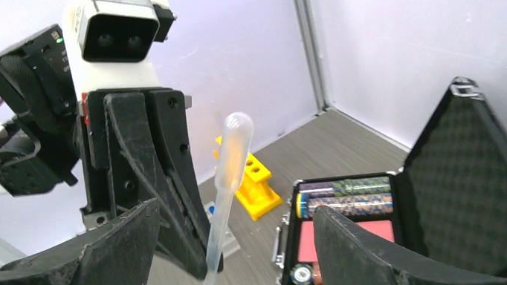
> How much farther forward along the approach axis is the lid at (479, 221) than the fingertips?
117 millimeters
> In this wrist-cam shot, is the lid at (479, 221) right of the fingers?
yes
